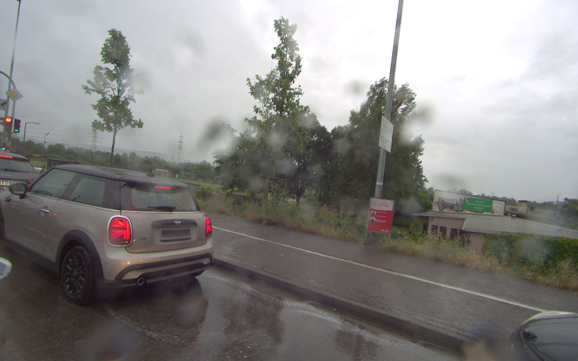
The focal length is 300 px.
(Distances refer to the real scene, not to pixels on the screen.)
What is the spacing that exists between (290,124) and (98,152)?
56.7ft

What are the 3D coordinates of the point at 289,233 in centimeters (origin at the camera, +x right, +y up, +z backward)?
(-2, -126, -855)

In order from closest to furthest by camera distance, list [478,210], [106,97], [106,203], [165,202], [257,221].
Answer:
[106,203], [165,202], [257,221], [106,97], [478,210]

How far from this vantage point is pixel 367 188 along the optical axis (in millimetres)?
32872

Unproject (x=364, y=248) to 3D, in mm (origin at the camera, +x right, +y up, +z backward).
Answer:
(1889, -1475, -7601)

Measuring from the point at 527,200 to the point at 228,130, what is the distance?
5220 cm

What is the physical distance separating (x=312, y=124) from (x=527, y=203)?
58252 millimetres

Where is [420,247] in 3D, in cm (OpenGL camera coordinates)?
(328, -144, -752)

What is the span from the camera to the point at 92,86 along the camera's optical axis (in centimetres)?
1647

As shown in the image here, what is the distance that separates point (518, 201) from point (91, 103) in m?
66.6

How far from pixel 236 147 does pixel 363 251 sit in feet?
141

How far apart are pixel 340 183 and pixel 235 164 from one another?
18.8 metres

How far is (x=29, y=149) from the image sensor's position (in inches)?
747

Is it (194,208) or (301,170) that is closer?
(194,208)

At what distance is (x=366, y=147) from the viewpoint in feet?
106

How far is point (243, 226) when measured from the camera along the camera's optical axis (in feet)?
28.6

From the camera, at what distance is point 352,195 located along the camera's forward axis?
3522 centimetres

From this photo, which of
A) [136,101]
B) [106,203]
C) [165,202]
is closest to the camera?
[106,203]

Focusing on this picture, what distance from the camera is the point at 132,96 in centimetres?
1832

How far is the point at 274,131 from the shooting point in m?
11.6

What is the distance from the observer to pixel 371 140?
34458mm

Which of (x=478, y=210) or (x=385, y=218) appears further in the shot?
(x=478, y=210)

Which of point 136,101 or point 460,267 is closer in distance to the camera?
point 460,267
